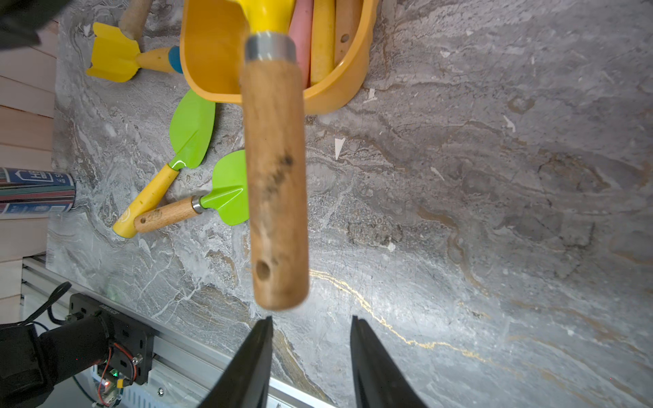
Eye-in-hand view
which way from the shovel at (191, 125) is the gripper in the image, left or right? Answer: right
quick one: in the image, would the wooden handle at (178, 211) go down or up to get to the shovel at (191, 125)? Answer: up
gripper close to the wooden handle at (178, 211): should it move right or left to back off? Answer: right
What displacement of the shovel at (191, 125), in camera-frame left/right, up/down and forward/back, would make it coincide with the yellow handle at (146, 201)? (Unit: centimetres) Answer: left 5.7 centimetres / down 8.6 centimetres / forward 0.3 centimetres
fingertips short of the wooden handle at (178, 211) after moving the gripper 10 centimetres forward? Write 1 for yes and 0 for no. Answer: 1
